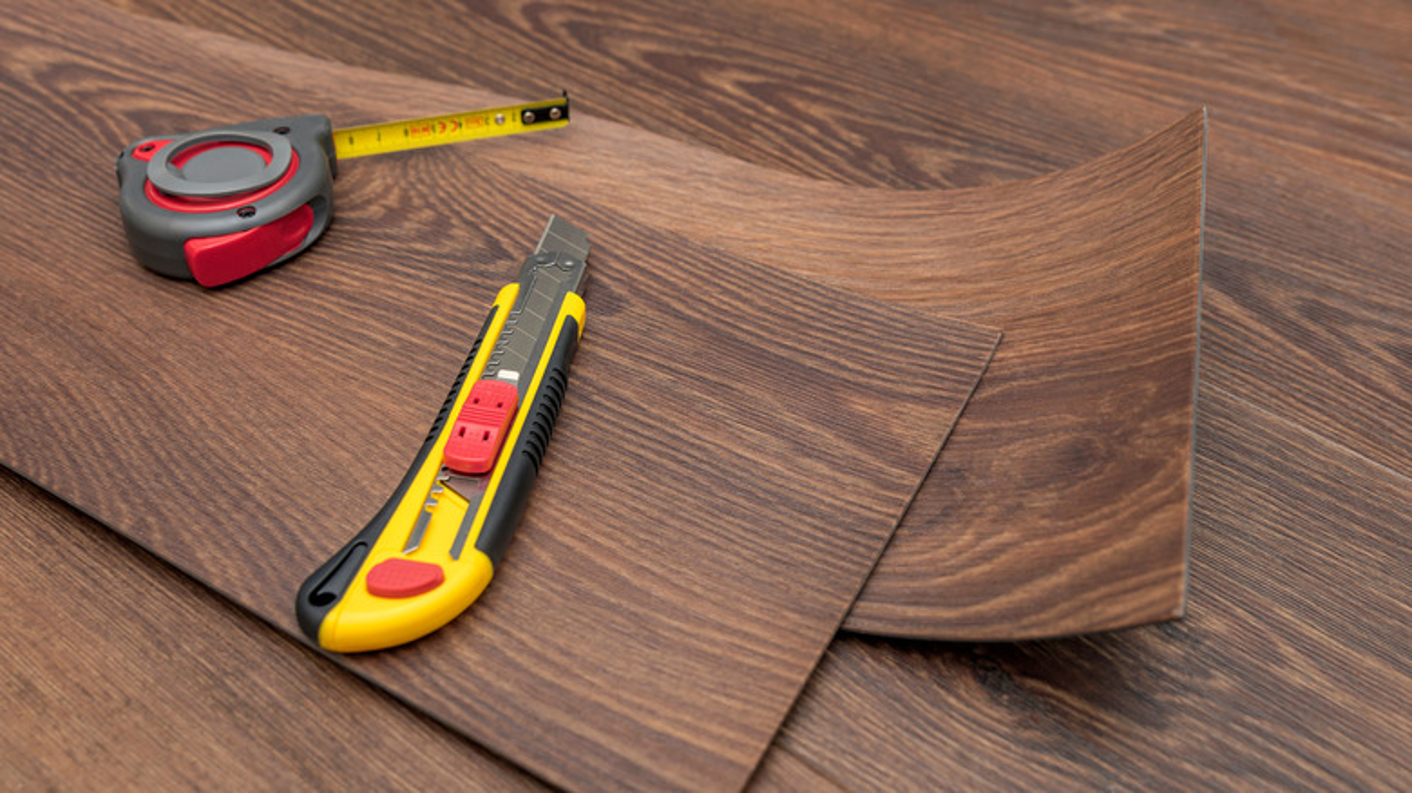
### Figure out the depth difference between the yellow tape blade at (449, 129) and the closer surface at (158, 580)
In metres, please. No need to be exact. Answer in JSON.
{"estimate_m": 0.13}

### As seen in the photo, which lies farther from the camera: the surface at (154, 390) or the surface at (1074, 75)? Answer in JSON.
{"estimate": "surface at (1074, 75)"}

### Find the depth of the tape measure at (270, 183). In metres, please. No need to be exact. Answer in JSON.
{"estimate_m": 0.45}

### How far apart, point to point, are the yellow tape blade at (449, 129) and the tape measure at (270, 183) in metres? No need to be exact. Answer in JSON.
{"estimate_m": 0.08}

### Tell me if the surface at (551, 361) is beyond 0.3 meters from the camera. Answer in JSON.
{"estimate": true}

### Distance, the surface at (158, 580) to the surface at (1074, 75) in metres? No need to be exact. Answer in JSON.
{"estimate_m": 0.39}

